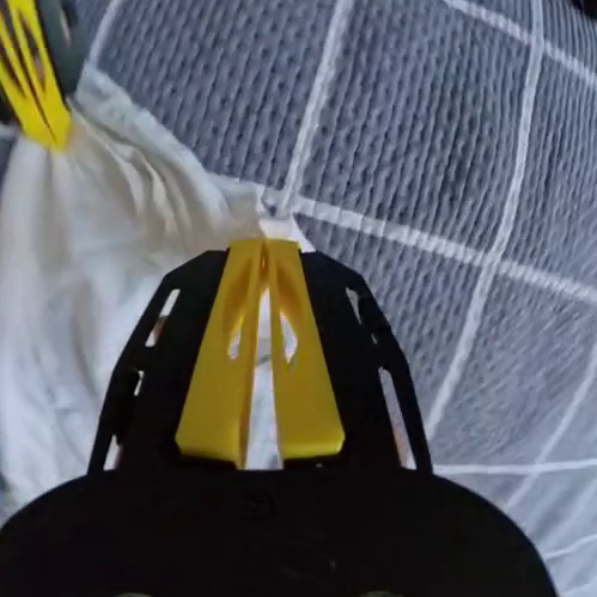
The z-distance from the camera to the spot at pixel 86,74 is 148 millimeters.
The spot at pixel 239,60 lies at roughly 154 millimeters from the camera.
The camera's distance to the spot at pixel 512,56 comes out to 161 millimeters.
The depth of the spot at pixel 275,71 is 158 millimeters.
The spot at pixel 6,404 has a depth from the camera of 211 millimeters.
The camera sees the spot at pixel 166,115 at a depth of 161 millimeters.
Measured from the camera, the spot at pixel 477,460 is 241 millimeters away.
Measured point to point, the spot at pixel 86,74 and the spot at pixel 166,115 are 64 millimeters apart.
